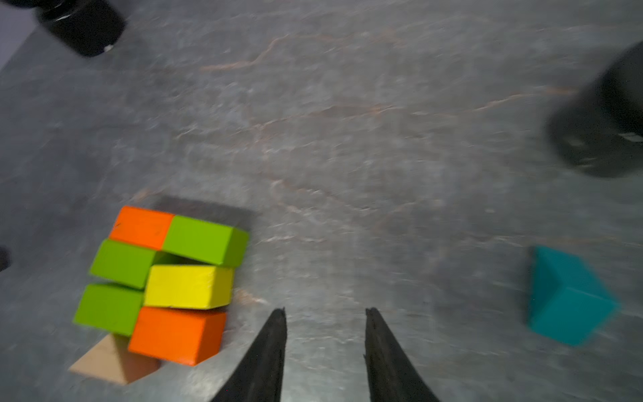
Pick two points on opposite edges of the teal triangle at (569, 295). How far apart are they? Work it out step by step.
Actual span: about 5.6 cm
Endpoints: (556, 340), (580, 259)
Apparent span = sqrt((580 - 556)^2 + (340 - 259)^2) = 84 px
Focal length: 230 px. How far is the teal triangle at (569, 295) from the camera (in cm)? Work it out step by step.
Depth = focal length * actual span / apparent span = 230 * 5.6 / 84 = 15.3 cm
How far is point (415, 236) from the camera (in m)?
0.188
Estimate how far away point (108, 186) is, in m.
0.264
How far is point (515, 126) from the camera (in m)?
0.202
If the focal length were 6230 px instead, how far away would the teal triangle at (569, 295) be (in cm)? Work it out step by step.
Depth = focal length * actual span / apparent span = 6230 * 5.6 / 84 = 415.3 cm
